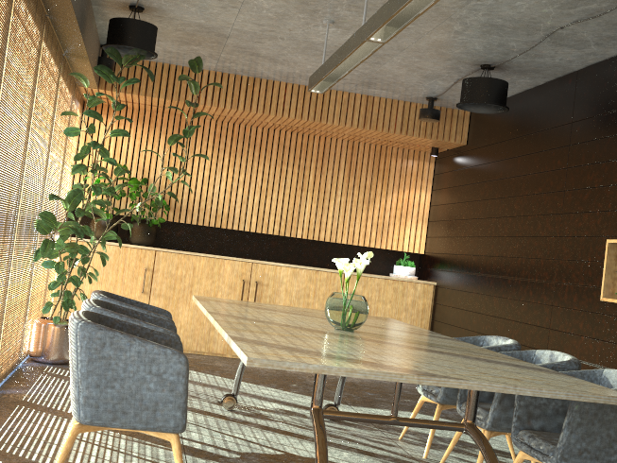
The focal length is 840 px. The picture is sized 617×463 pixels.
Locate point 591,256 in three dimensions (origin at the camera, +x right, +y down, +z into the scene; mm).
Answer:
(2485, 218, 7465)

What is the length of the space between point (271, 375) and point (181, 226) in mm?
2785

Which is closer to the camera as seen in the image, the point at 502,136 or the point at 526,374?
the point at 526,374

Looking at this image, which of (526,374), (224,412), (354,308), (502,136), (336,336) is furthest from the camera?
(502,136)

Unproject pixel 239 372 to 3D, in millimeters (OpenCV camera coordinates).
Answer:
(-585, 1195, 7095)

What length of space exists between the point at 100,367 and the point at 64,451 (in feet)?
1.52

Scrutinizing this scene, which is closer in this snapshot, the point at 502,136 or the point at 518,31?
the point at 518,31

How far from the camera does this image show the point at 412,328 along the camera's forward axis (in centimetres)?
666

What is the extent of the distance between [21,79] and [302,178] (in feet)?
19.4

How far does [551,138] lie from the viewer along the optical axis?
27.9 ft

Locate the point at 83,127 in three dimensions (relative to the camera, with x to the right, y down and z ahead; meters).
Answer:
(-2.96, -1.37, 10.90)

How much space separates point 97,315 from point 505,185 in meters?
5.93

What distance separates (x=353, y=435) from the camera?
684 cm

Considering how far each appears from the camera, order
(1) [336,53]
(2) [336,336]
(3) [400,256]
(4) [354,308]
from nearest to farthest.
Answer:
(2) [336,336]
(4) [354,308]
(1) [336,53]
(3) [400,256]

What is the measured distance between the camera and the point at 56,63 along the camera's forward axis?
7.69 meters

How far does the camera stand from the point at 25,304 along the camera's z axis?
7.86 metres

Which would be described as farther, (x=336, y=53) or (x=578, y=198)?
(x=578, y=198)

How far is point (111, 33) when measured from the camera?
24.8 feet

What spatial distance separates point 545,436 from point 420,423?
100cm

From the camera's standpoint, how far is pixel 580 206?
25.5 ft

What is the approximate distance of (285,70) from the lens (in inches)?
379

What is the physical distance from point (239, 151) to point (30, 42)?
5333 millimetres

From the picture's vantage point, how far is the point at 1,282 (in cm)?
624
